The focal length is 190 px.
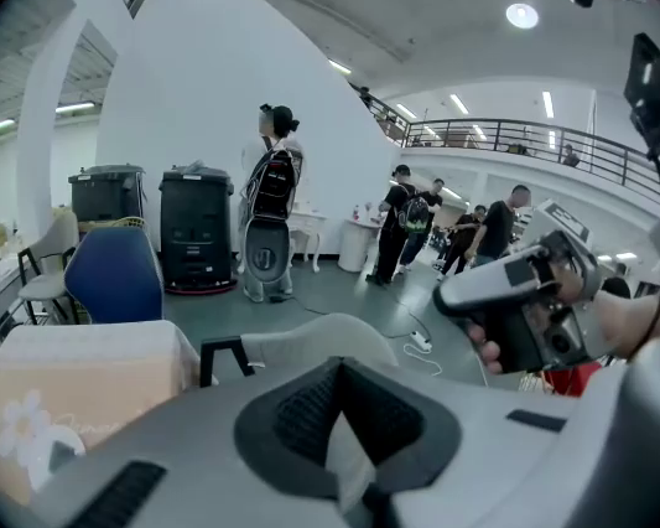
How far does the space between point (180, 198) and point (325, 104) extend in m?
2.026

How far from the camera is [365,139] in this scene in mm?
2453

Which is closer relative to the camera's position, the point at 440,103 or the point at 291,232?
the point at 291,232

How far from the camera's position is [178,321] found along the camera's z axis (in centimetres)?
116.0

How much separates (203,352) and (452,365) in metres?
1.774

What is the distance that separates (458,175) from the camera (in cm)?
356.5

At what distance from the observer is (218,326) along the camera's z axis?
124.4 centimetres

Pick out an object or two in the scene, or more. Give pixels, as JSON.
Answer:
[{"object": "blue chair", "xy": [115, 278]}, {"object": "group", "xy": [412, 216]}, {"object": "railed balcony", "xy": [542, 141]}]

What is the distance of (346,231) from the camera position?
2.676m

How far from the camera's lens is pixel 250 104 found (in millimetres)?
1617

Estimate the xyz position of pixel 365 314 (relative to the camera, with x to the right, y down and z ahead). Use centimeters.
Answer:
(36.1, 51.0, 183.4)

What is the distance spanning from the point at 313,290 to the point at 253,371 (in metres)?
1.519

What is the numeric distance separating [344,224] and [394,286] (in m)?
1.159

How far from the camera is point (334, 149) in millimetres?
2308

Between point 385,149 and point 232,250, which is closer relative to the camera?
point 232,250

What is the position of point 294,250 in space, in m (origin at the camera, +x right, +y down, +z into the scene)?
(-0.480, -0.174, 2.474)

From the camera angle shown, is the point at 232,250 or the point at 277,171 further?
the point at 232,250

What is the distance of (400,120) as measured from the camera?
14.203ft
